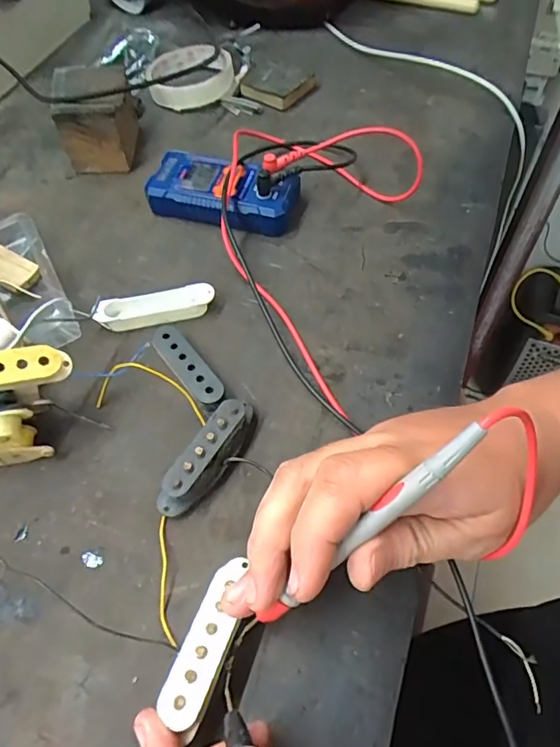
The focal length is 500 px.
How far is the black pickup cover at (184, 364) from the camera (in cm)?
31.8
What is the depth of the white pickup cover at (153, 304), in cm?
34.6
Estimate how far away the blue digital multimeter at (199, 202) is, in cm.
39.5
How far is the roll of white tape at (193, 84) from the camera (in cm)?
49.4
